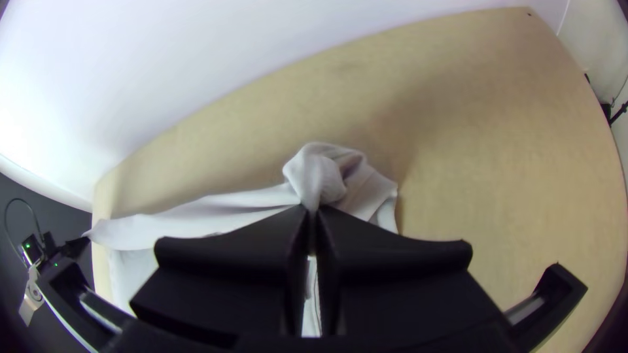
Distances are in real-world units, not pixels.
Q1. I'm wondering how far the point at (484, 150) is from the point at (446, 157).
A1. ~3.7 cm

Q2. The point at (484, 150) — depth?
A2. It's 14.8 cm away.

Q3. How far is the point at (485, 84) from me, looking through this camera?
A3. The camera is 16.3 cm from the point at (485, 84).

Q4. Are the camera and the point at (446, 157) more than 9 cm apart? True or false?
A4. True

